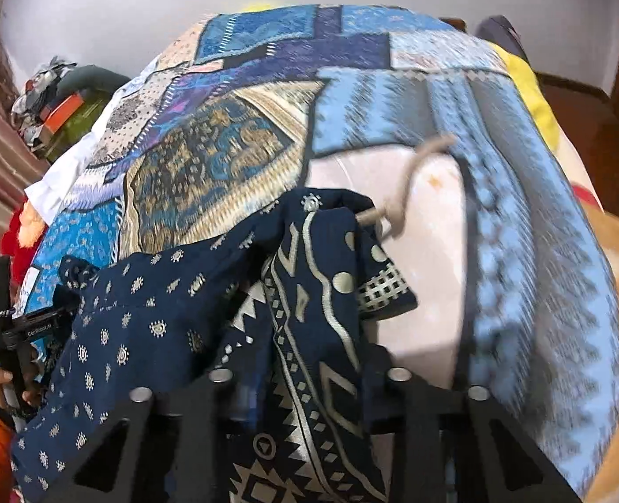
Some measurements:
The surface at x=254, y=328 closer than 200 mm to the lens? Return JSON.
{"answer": true}
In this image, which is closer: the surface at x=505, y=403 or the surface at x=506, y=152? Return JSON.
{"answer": "surface at x=505, y=403"}
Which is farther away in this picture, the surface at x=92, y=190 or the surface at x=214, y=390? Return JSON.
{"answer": "surface at x=92, y=190"}
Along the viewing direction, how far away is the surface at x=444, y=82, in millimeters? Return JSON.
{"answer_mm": 184}
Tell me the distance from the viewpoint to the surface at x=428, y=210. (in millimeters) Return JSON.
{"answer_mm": 117}
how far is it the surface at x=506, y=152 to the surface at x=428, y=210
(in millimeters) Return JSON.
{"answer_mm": 83}
